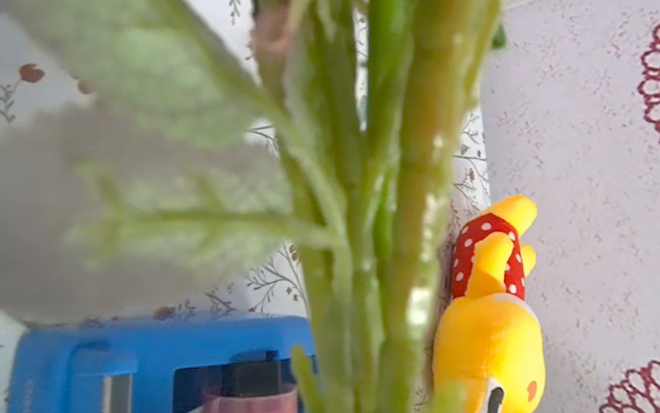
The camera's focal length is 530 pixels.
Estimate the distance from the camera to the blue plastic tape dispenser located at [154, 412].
18.4 cm
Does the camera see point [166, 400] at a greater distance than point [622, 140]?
No
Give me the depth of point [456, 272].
45.5 cm
